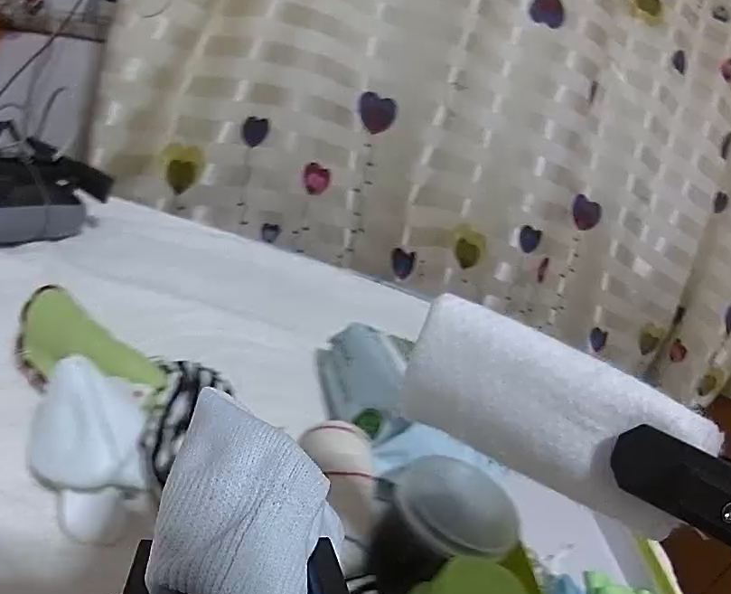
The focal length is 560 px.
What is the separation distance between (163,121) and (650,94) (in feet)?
2.691

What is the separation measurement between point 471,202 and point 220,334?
58.4cm

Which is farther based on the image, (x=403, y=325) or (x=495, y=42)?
(x=495, y=42)

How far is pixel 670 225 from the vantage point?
0.965m

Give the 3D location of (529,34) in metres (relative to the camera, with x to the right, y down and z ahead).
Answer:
(0.275, -0.416, 0.788)

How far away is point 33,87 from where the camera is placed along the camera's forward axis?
712mm

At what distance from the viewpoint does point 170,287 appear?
470mm

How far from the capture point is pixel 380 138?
83.8 cm

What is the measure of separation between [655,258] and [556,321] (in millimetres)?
246

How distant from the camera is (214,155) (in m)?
0.739

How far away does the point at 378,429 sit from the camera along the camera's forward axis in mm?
335

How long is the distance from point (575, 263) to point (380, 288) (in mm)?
508

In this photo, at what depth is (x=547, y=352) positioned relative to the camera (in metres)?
0.159

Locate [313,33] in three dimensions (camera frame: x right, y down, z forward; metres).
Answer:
(-0.053, -0.375, 0.727)

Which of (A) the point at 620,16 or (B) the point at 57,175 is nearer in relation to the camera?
(B) the point at 57,175

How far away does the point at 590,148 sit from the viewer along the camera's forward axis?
92.8 cm

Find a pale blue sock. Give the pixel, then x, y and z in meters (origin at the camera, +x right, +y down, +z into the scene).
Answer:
(240,519), at (-0.021, 0.039, 0.090)

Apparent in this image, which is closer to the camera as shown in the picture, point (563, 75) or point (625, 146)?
point (563, 75)
